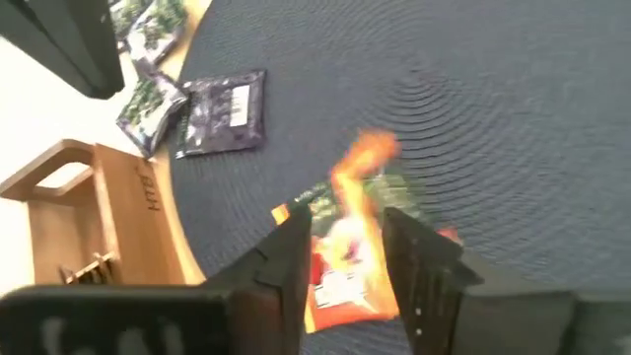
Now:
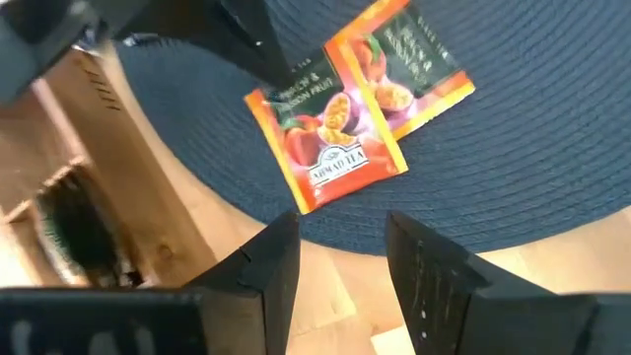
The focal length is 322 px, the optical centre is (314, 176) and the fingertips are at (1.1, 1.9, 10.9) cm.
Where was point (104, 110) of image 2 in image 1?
[145, 211]
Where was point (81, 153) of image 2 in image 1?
[114, 249]
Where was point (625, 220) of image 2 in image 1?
out of view
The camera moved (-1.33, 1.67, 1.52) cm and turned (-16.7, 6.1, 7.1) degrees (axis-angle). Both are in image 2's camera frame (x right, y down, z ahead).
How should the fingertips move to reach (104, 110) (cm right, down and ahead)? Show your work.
Same point in image 1: (145, 211)
Lens distortion: small
Without the rotation = (145, 211) rotated by (16.7, -6.1, -7.1) degrees = (98, 140)
Parallax in y = 140 − 110 = 30 px
Pixels from centre = 140 − 176 = -36 px
Depth = (focal length × move down − pixels from centre × move ahead) / parallax = (322 × 1.67 − (-36) × 1.52) / 30 = (537.74 − (-54.72)) / 30 = 592.46 / 30 = 19.7 cm
Right of the camera ≈ -13.0 cm
Down from the camera ≈ -4.1 cm
Offset = (right, down, depth) − fingertips = (-13.0, -4.1, 19.7) − (1.1, 1.9, 10.9) = (-14.1, -6.0, 8.8) cm
Would closing now pinch that exact spot? no
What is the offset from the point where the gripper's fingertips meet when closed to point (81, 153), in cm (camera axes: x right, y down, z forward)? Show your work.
Same point in image 1: (114, 249)
Lens distortion: small
Without the rotation = (114, 249) rotated by (16.7, -6.1, -7.1) degrees = (77, 183)
Parallax in y = 183 − 153 = 30 px
Pixels from centre = 183 − 176 = 7 px
Depth = (focal length × move down − pixels from centre × move ahead) / parallax = (322 × 1.67 − 7 × 1.52) / 30 = (537.74 − 10.64) / 30 = 527.1 / 30 = 17.6 cm
Right of the camera ≈ -12.9 cm
Down from the camera ≈ -1.3 cm
Offset = (right, down, depth) − fingertips = (-12.9, -1.3, 17.6) − (1.1, 1.9, 10.9) = (-14.0, -3.2, 6.7) cm
Would closing now pinch that exact spot? no
